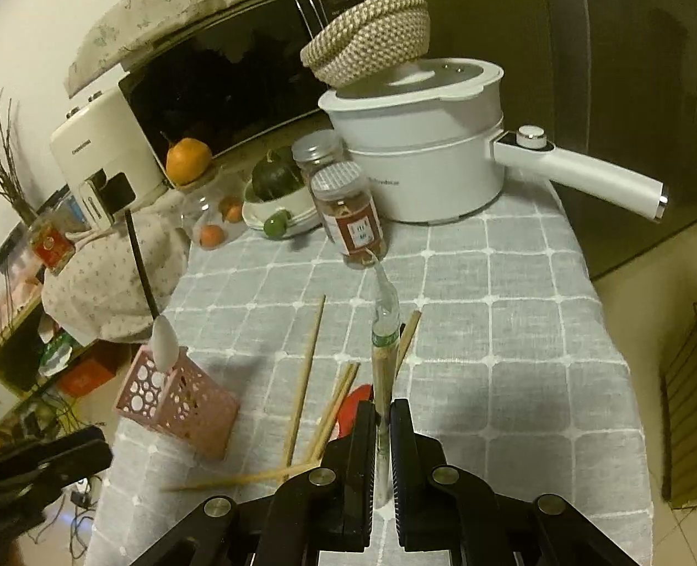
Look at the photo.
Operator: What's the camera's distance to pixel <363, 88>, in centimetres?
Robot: 36.5
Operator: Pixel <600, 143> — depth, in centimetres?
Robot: 36.7
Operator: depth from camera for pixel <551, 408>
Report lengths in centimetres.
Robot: 22.3
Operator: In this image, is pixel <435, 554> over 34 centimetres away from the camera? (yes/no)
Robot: No
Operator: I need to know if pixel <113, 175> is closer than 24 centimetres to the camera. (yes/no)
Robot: No
